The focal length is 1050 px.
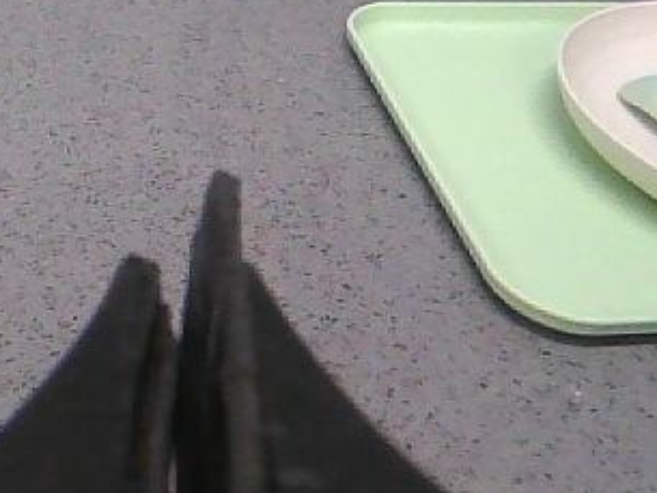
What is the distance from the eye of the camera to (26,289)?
39.9 cm

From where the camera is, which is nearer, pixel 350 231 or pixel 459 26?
pixel 350 231

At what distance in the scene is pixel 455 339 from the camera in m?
0.42

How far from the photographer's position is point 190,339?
0.12 m

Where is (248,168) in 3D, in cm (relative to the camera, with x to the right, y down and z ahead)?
(-3.6, -3.5, 48.4)

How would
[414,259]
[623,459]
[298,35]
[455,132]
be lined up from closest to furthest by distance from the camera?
[623,459] → [414,259] → [455,132] → [298,35]

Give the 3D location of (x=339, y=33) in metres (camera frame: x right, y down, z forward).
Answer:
(0.007, -0.122, 0.604)

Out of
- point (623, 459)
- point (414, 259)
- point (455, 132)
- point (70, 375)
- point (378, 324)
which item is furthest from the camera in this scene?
point (455, 132)

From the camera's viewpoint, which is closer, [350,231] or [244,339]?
[244,339]

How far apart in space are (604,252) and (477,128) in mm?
100

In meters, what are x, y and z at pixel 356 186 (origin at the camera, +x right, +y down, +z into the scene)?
(0.013, -0.027, 0.486)

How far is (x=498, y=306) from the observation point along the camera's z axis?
43.6 cm

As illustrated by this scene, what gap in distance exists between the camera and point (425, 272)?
0.45m

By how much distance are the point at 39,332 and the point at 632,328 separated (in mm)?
221

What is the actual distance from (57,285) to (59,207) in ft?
0.16

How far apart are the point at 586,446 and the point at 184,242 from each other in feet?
0.55

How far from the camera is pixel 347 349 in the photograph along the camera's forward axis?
1.320ft

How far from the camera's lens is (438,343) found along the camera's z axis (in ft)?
1.36

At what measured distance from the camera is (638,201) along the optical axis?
507 mm

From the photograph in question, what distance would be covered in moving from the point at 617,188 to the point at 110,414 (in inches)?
17.86

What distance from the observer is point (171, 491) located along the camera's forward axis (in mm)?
109

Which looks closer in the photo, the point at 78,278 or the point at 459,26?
the point at 78,278

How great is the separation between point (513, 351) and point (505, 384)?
18 mm
